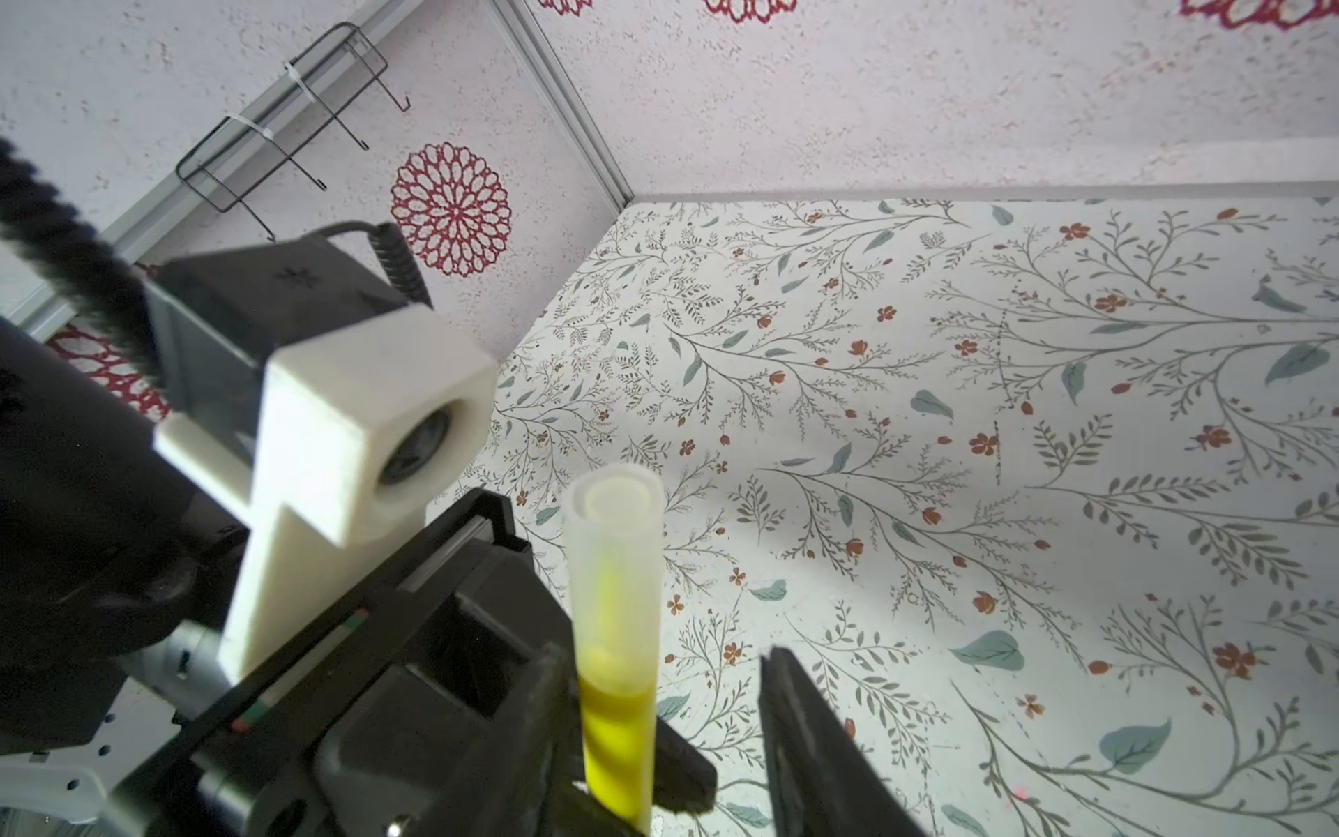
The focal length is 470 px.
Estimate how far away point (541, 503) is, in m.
0.513
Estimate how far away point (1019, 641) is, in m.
0.262
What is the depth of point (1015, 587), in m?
0.276
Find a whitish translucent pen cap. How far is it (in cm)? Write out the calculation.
Location: (634, 489)
Edges: (570, 578), (661, 578)
Apparent size = 661 - 570 = 91 px
Real size ≈ 1.5 cm
Distance = focal length · real size / apparent size = 470 · 1.5 / 91 = 7.7 cm
